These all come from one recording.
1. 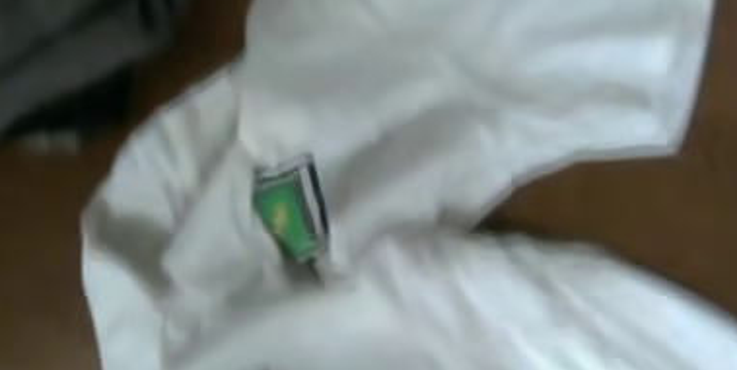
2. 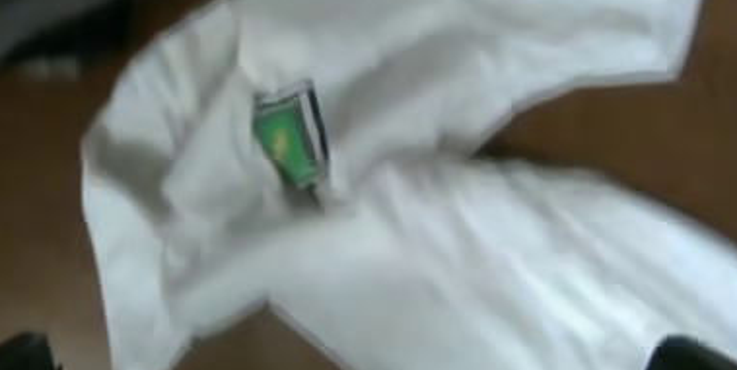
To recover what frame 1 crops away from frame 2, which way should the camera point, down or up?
Down
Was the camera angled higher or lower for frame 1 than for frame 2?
Higher
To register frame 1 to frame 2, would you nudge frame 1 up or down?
Up
